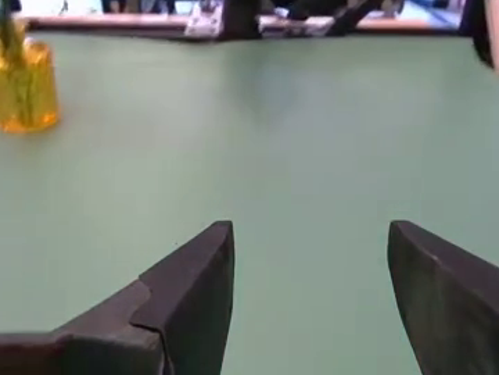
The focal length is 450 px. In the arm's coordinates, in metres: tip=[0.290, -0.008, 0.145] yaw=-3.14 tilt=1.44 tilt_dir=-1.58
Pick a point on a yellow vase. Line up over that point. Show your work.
Yellow vase: pixel (11, 68)
Going straight down, the gripper lands: below the image
Gap right in the image: about -0.246 m
Gap up in the image: about 0.315 m
Image right, in the arm's axes = (cos(yaw), sin(yaw)) = (cos(-3.14), sin(-3.14)) = (-1.000, -0.002)
Image up, in the arm's axes = (-sin(yaw), cos(yaw)) = (0.002, -1.000)
Move = gap right * image right + gap up * image up = -0.246 * (-1.000, -0.002) + 0.315 * (0.002, -1.000) = (0.247, -0.315) m
Target = tip + move = (0.290, -0.008) + (0.247, -0.315) = (0.537, -0.323) m
Distance to move = sqrt(0.247^2 + (-0.315)^2) = 0.400 m
Lined up already (within 0.02 m)? 0.400 >= 0.02, so no
